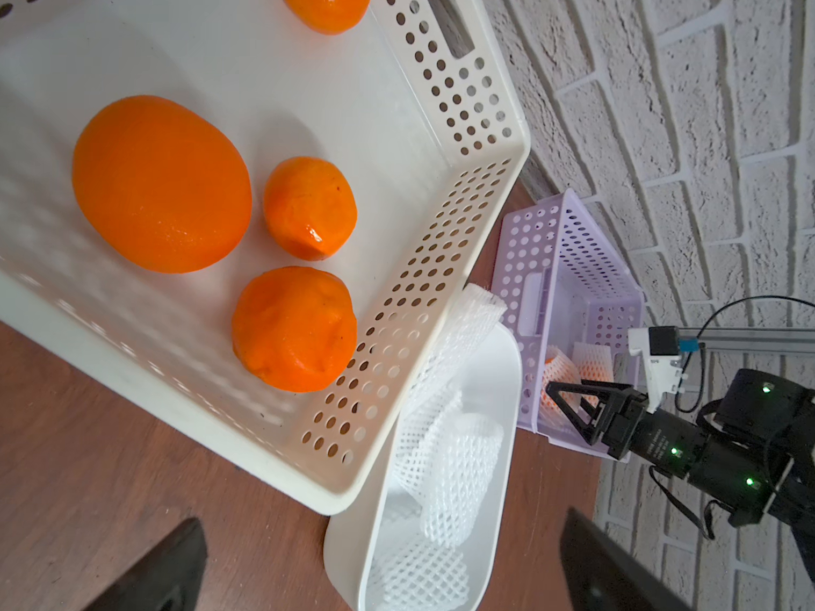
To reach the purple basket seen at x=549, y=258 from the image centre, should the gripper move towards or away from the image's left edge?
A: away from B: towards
A

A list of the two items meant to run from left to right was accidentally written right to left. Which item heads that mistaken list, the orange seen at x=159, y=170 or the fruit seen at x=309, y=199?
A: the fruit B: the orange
A

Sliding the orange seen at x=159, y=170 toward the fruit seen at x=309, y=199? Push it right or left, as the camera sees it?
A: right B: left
A

